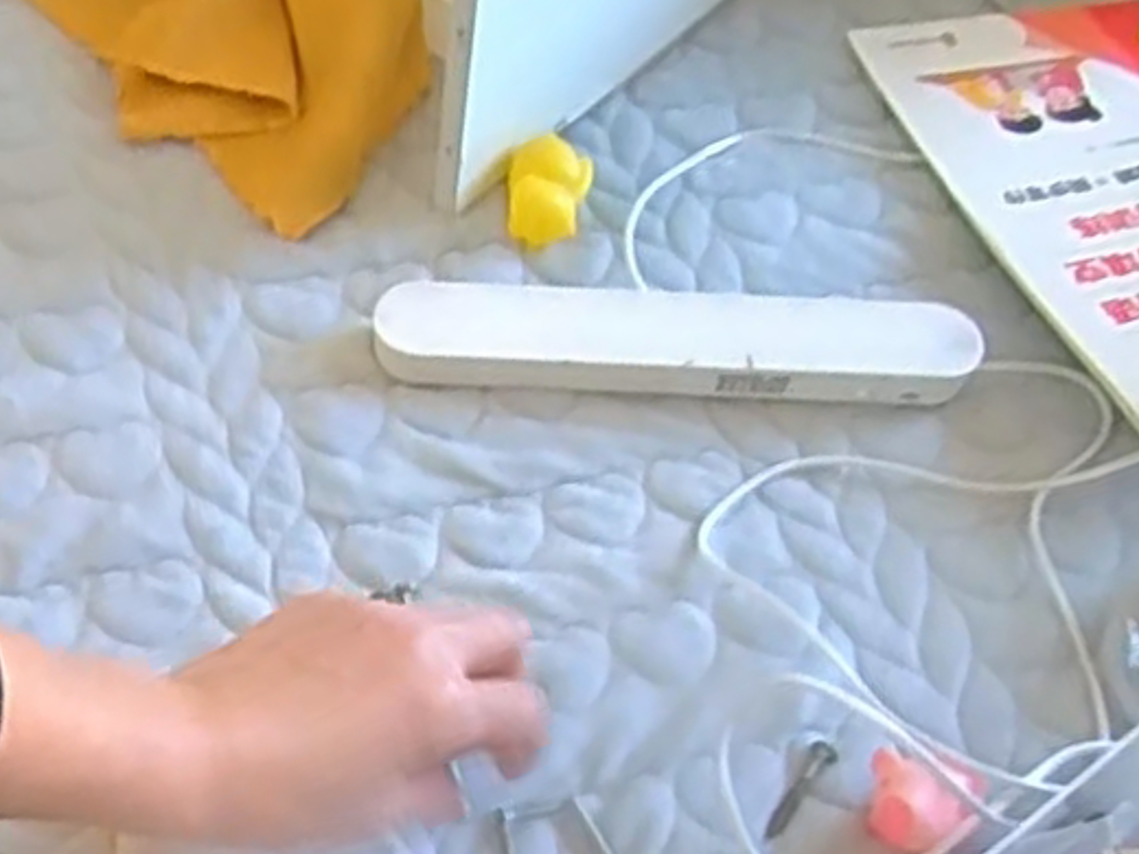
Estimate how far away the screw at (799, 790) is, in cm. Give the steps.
Opposite edges: (833, 744), (763, 839)
Physical size ≈ 4.2 cm
Apparent size = √((833 - 763)² + (839 - 744)²) = 118 px
Focal length ≈ 1410 px
Distance = focal length · physical size / apparent size = 1410 · 4.2 / 118 = 50.2 cm
